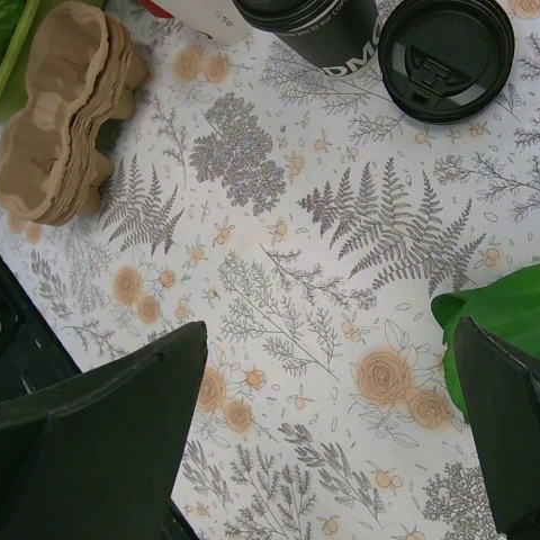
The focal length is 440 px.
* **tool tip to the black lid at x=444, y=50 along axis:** 24.6 centimeters.
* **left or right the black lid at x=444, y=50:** Right.
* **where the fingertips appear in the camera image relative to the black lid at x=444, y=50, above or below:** Below.
